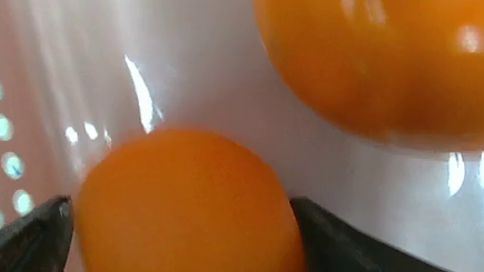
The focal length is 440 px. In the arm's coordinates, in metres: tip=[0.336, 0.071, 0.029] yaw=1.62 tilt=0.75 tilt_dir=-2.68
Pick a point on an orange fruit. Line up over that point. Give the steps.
Orange fruit: pixel (188, 231)
Where the gripper would land: (181, 208)
Error right in the picture ≈ 0.016 m
Error up in the picture ≈ 0.007 m (measured in the arm's xy plane; from this camera angle, the point appears below the landing spot)
Picture right, in the arm's axes = (cos(yaw), sin(yaw)) = (cos(1.62), sin(1.62)) = (-0.049, 0.999)
Picture up, in the arm's axes = (-sin(yaw), cos(yaw)) = (-0.999, -0.049)
Move = error right * picture right + error up * picture up = 0.016 * (-0.049, 0.999) + 0.007 * (-0.999, -0.049) = (-0.008, 0.016) m
Goal = tip + move = (0.336, 0.071) + (-0.008, 0.016) = (0.328, 0.087) m
Length of the move = sqrt((-0.008)^2 + 0.016^2) = 0.018 m
Already lined up (within 0.02 m)? 0.018 < 0.02, so yes
